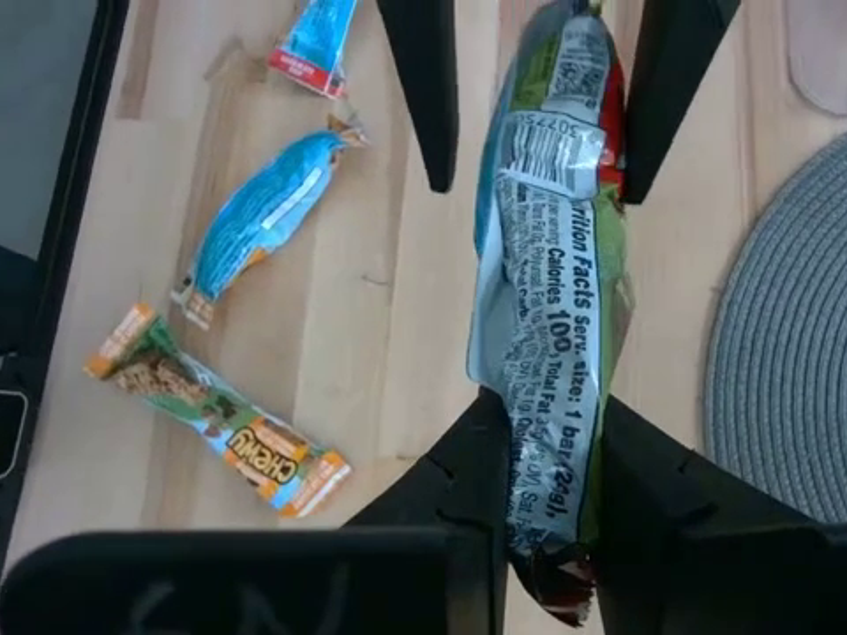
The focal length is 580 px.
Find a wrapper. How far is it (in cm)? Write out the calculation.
Position in the image: (295, 470)
Edge pixels: (112, 335), (325, 498)
Size in the image = √((325 − 112)² + (498 − 335)²) = 268 px
Actual size ≈ 13.2 cm
Distance from the camera = focal length × actual size ÷ size in the image = 580 × 13.2 ÷ 268 = 28.6 cm
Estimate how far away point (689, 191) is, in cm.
30.6
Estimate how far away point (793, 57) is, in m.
0.32
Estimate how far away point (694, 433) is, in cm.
28.0
